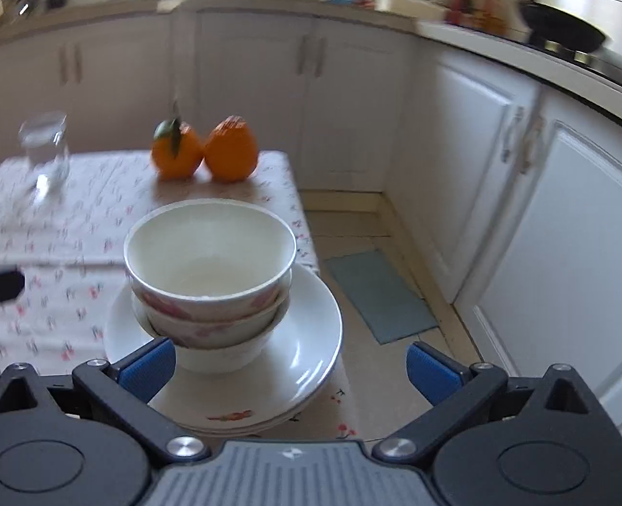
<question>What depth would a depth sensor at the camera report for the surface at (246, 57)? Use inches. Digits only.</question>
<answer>41.5</answer>
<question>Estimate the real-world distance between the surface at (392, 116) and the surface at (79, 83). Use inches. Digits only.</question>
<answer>45.4</answer>
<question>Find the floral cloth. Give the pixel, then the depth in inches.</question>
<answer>(62, 217), 15.5 inches</answer>
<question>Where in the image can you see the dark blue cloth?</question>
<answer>dark blue cloth not visible</answer>
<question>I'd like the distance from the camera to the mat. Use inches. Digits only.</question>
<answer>45.8</answer>
